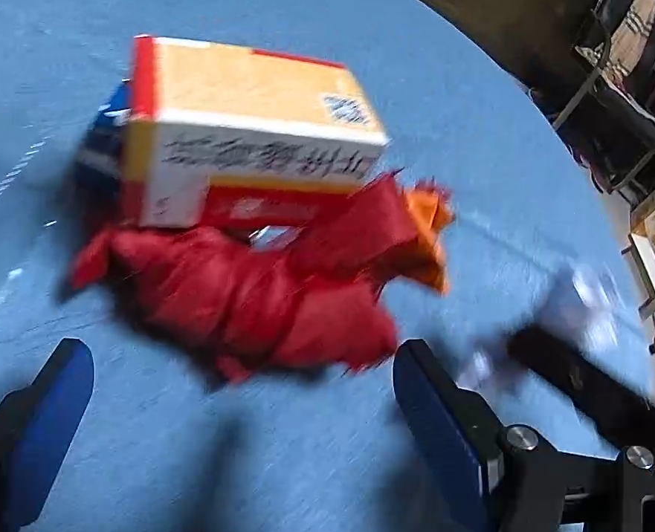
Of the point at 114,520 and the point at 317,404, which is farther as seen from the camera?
the point at 317,404

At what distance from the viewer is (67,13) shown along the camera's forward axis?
24.7 cm

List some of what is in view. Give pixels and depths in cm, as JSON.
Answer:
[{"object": "red wrapper", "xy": [249, 295], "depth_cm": 15.2}]

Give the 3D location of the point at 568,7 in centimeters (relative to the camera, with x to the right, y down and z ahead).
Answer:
(142.0, -135.0, 198.0)

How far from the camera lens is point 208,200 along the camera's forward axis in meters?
0.144

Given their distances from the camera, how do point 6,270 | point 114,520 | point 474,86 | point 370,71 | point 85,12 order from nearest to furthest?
point 114,520 < point 6,270 < point 85,12 < point 370,71 < point 474,86

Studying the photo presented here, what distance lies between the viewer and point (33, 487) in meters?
0.065

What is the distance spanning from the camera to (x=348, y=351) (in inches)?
6.49

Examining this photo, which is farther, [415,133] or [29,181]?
[415,133]

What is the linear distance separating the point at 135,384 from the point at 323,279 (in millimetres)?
80

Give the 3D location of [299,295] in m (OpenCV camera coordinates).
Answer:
(-0.009, 0.010, 0.156)

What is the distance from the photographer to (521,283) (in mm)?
288

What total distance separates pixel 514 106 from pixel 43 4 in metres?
0.465

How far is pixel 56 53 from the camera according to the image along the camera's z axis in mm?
223

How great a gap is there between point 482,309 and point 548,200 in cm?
17.4

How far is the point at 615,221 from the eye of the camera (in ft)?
6.461

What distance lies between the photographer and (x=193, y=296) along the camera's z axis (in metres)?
0.148

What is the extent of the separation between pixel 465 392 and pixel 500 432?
14 millimetres
